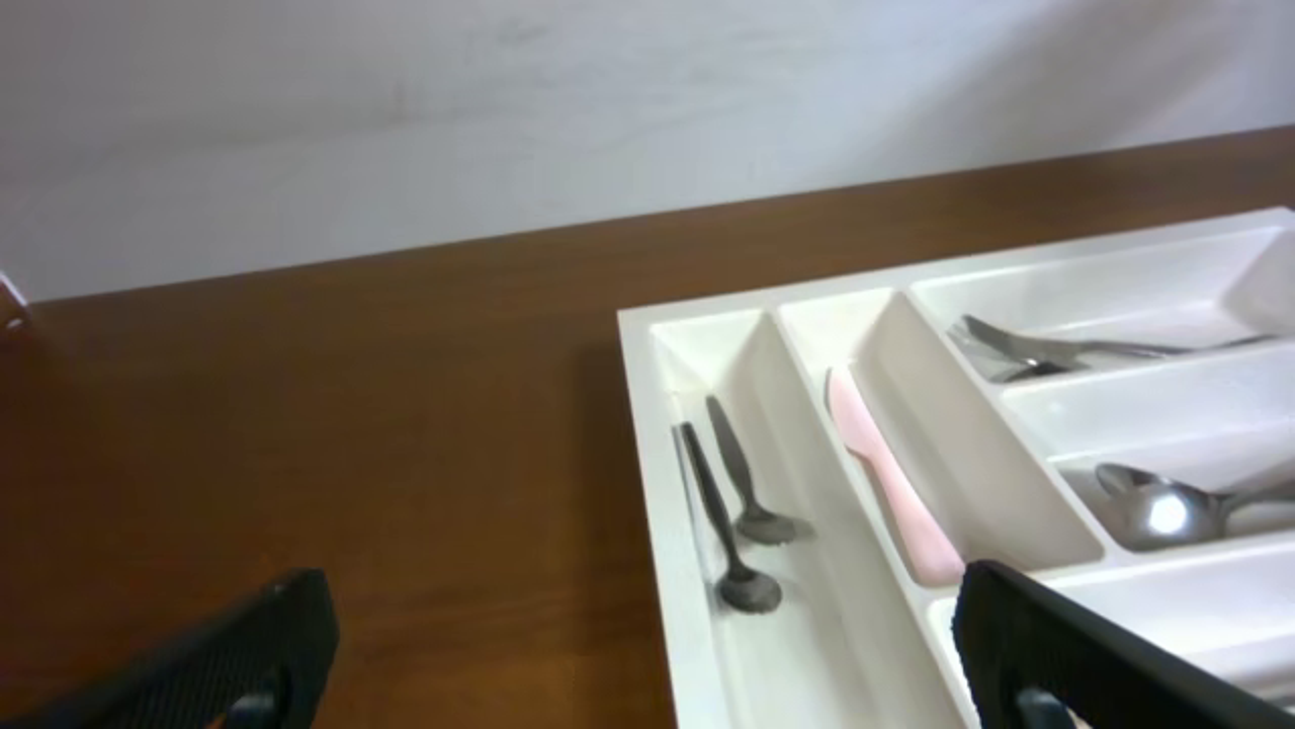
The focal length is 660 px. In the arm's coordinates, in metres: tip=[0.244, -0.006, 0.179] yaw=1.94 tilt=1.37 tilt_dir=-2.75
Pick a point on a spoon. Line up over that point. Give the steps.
Spoon: pixel (1176, 515)
Going straight down, the gripper lands: below the picture
Gap right in the picture ~ 0.214 m
Gap up in the picture ~ 0.129 m
Picture right, in the arm's axes = (cos(yaw), sin(yaw)) = (cos(1.94), sin(1.94)) = (-0.361, 0.933)
Picture up, in the arm's axes = (-sin(yaw), cos(yaw)) = (-0.933, -0.361)
Move = gap right * picture right + gap up * picture up = 0.214 * (-0.361, 0.933) + 0.129 * (-0.933, -0.361) = (-0.198, 0.153) m
Target = tip + move = (0.244, -0.006) + (-0.198, 0.153) = (0.046, 0.147) m
Distance to move = sqrt((-0.198)**2 + 0.153**2) = 0.250 m
Lined up to begin with (within 0.02 m)? 0.250 >= 0.02, so no
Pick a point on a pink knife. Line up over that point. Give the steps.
Pink knife: pixel (937, 565)
Going straight down, the gripper lands: below the picture
Gap right in the picture ~ 0.115 m
Gap up in the picture ~ 0.127 m
Picture right, in the arm's axes = (cos(yaw), sin(yaw)) = (cos(1.94), sin(1.94)) = (-0.361, 0.933)
Picture up, in the arm's axes = (-sin(yaw), cos(yaw)) = (-0.933, -0.361)
Move = gap right * picture right + gap up * picture up = 0.115 * (-0.361, 0.933) + 0.127 * (-0.933, -0.361) = (-0.160, 0.061) m
Target = tip + move = (0.244, -0.006) + (-0.160, 0.061) = (0.084, 0.055) m
Distance to move = sqrt((-0.160)**2 + 0.061**2) = 0.171 m
Lined up to begin with (within 0.02 m)? 0.171 >= 0.02, so no
